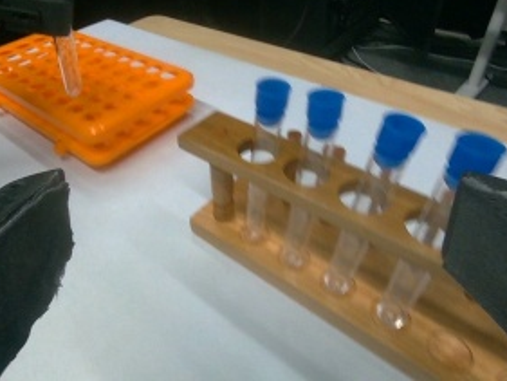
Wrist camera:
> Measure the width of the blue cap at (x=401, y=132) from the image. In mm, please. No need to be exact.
Something like 14 mm.
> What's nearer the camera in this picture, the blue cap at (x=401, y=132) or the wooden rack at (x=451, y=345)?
The blue cap is closest.
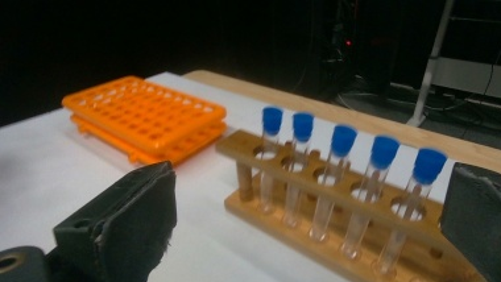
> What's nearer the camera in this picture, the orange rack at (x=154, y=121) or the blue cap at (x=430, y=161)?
The blue cap is closest.
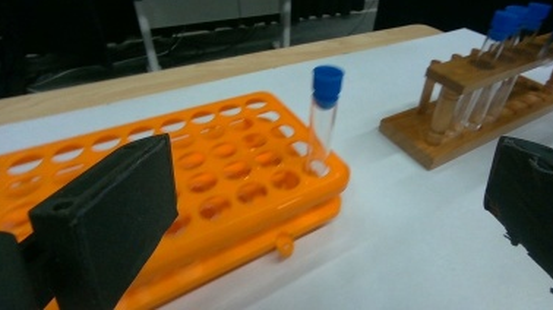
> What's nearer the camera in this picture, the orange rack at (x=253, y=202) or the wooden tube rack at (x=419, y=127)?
The orange rack is closest.
